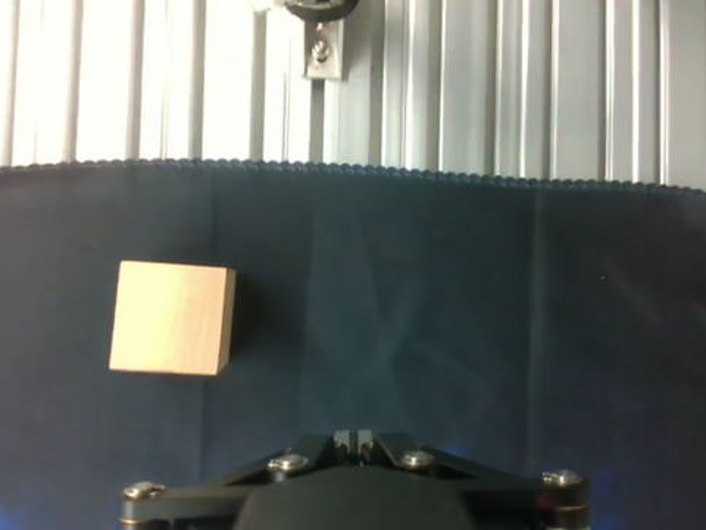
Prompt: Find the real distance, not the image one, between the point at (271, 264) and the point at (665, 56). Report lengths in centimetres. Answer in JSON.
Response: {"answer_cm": 30.6}

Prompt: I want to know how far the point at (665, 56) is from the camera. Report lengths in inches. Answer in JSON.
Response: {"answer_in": 18.0}

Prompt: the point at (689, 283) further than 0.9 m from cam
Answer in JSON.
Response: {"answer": false}

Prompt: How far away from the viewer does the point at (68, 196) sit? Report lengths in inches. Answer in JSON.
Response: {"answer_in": 16.8}

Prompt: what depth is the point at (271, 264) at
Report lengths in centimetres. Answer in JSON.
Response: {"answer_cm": 43.5}

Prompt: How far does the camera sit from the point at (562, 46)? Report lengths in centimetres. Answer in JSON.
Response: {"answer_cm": 45.4}

